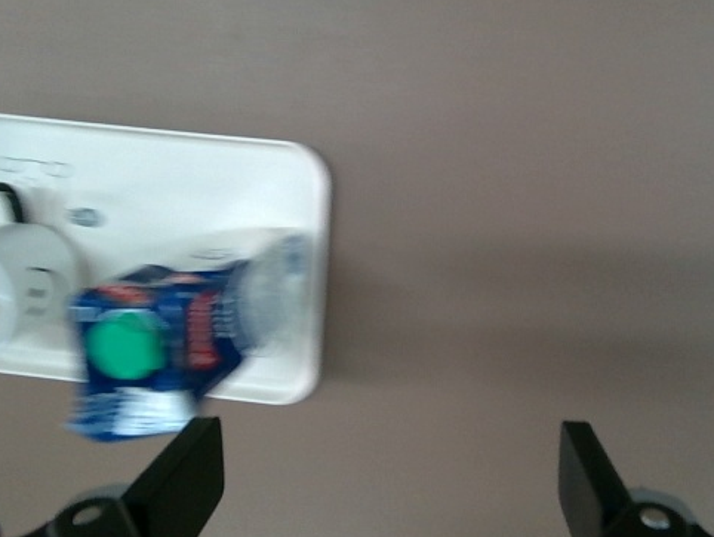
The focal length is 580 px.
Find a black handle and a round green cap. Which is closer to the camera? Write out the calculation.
Black handle: at (2, 187), depth ≈ 44.6 cm
Round green cap: at (123, 343), depth ≈ 27.2 cm
Compare the depths: 27.2 < 44.6
Answer: round green cap
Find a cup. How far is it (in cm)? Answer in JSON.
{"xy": [18, 269], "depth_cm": 40.9}
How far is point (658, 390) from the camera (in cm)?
47.1
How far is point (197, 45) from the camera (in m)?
0.447
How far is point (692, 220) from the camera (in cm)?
44.7
